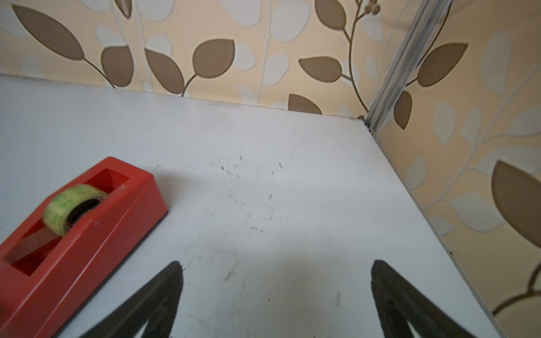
The front-to-back separation from the red tape dispenser at (73, 222) back to the spot at pixel (370, 62) is 29.2 cm.
The spot at pixel (191, 105) is at a depth of 43.0 cm.
In camera coordinates, the spot at pixel (293, 77) has a depth of 46.3 cm.
Measured from the camera, the spot at pixel (211, 112) is 42.2 cm away.
The straight-line distance between the red tape dispenser at (73, 222) and the spot at pixel (370, 62) is 56.0 cm.
The camera is separated from the spot at pixel (274, 188) by 29.5 cm.
From where the picture was taken, the spot at pixel (357, 315) is about 19.3 cm away.
